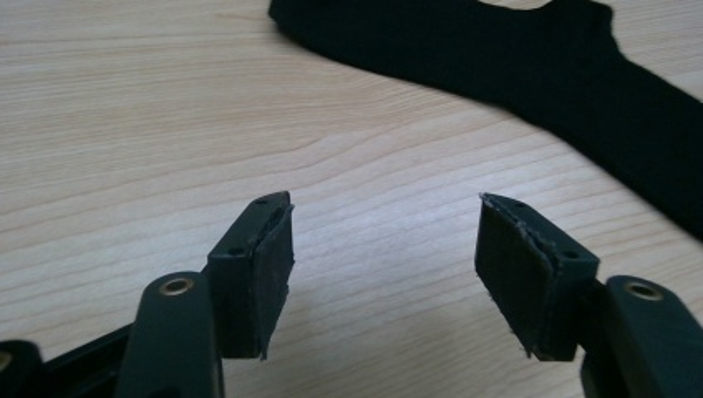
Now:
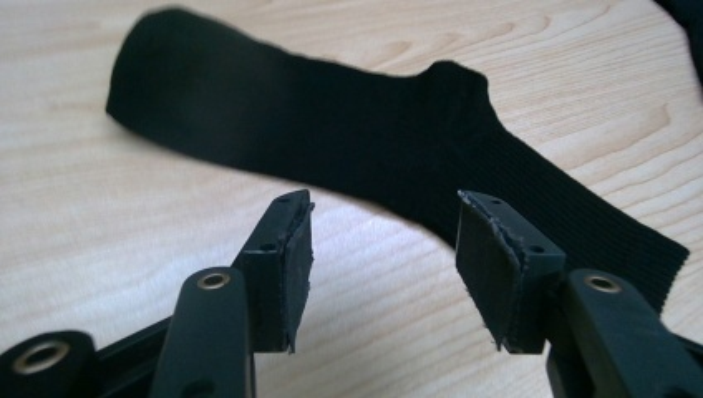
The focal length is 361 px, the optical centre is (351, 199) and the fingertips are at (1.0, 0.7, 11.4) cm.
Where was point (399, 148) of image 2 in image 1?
[524, 66]
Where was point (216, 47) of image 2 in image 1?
out of view
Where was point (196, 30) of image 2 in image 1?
out of view
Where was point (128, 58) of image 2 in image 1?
out of view
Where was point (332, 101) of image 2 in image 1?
[459, 26]
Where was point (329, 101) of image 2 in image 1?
[456, 25]
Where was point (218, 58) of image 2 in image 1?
out of view
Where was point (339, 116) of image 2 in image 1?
[466, 37]
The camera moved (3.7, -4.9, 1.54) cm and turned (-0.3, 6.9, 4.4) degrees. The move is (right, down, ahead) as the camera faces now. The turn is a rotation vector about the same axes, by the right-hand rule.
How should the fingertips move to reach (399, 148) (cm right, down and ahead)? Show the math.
Same point in image 1: (524, 66)
Lens distortion: small
Corrected for the turn = (524, 66) rotated by (0.3, -6.9, -4.4) degrees = (463, 59)
Shift in y = 59 - 148 = -89 px
Pixels from centre = 59 - 199 = -140 px
Depth = (focal length × move down - pixels from centre × move ahead) / shift = (361 × (-4.9) - (-140) × 1.54) / (-89) = (-1768.9 - (-215.6)) / (-89) = -1553.3 / (-89) = 17.5 cm
Right of the camera = (x - centre x) × depth / focal length = (399 - 351) × 17.5 / 361 = 2.3 cm
Down from the camera = (y - centre y) × depth / focal length = (148 - 199) × 17.5 / 361 = -2.5 cm
Offset = (right, down, depth) - fingertips = (2.3, -2.5, 17.5) - (1.0, 0.7, 11.4) = (1.3, -3.2, 6.1) cm
Would closing now pinch that exact spot? no
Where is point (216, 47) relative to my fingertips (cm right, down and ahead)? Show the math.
Same point in image 1: out of view, so can't triangulate
Depth ≈ 18.8 cm
Right of the camera = (x - centre x) × depth / focal length = (216 - 351) × 18.8 / 361 = -7.0 cm
Down from the camera = (y - centre y) × depth / focal length = (47 - 199) × 18.8 / 361 = -7.9 cm
Offset = (right, down, depth) - fingertips = (-7.0, -7.9, 18.8) - (1.0, 0.7, 11.4) = (-8.0, -8.6, 7.4) cm
Would closing now pinch that exact spot? no
